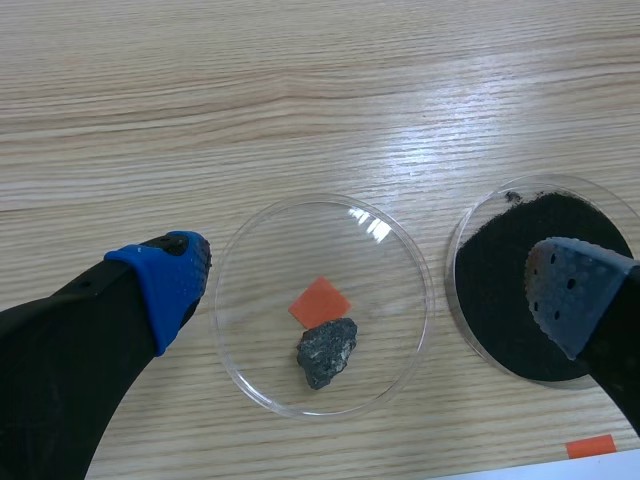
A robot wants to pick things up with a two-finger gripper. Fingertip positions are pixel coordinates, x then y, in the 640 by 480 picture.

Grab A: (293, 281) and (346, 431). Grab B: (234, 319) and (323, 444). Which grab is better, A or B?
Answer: A

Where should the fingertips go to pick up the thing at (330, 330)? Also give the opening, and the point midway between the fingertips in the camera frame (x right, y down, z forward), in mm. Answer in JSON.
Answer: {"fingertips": [[276, 378], [383, 323]], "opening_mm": 49, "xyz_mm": [3, 43, 163]}

